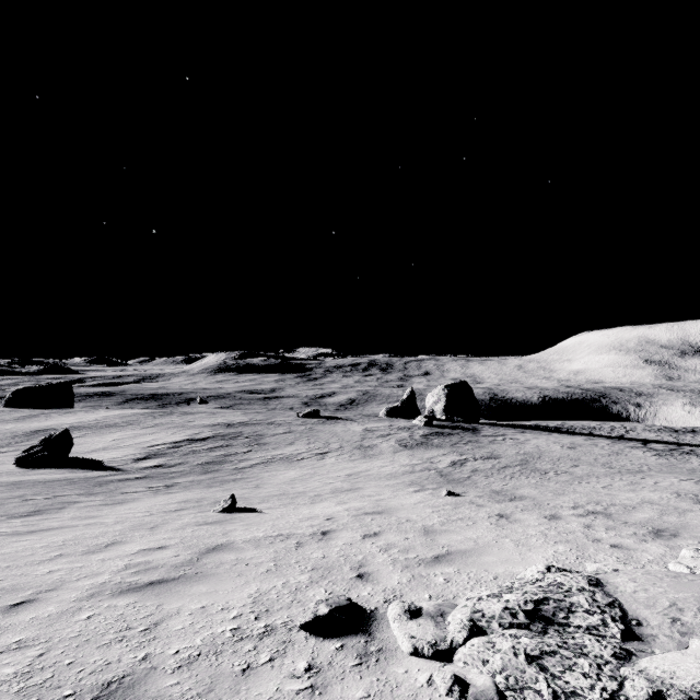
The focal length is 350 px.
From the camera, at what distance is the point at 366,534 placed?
7.19 metres

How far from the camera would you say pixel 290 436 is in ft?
102

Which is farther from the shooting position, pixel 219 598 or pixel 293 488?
pixel 293 488

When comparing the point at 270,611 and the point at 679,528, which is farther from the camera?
the point at 679,528

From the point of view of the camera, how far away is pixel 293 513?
9.84 meters

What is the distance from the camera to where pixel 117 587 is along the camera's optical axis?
4.62m

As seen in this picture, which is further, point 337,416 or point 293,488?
point 337,416

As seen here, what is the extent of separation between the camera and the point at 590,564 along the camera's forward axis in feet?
15.1

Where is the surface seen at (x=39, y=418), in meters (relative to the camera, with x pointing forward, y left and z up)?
(53.97, 47.81, -10.54)

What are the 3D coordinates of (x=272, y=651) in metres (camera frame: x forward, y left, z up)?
(3.05, 0.67, -2.62)

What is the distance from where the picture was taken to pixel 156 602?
13.6 feet

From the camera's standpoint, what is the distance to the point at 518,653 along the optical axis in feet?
8.36

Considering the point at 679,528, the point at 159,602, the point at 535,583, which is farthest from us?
the point at 679,528

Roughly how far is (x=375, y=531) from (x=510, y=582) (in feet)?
12.7

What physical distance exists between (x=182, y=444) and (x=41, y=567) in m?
24.9

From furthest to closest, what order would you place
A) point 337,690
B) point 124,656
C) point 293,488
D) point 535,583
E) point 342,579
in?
point 293,488 → point 342,579 → point 535,583 → point 124,656 → point 337,690

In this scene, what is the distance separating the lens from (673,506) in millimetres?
8320

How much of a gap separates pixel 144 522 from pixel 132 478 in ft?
32.7

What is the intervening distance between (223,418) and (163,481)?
101 feet

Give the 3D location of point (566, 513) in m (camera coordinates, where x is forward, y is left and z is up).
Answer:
(8.12, -5.01, -3.80)

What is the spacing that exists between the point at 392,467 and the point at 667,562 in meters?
14.4

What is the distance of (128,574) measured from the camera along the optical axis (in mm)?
5117

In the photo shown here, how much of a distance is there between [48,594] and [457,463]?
1774 centimetres
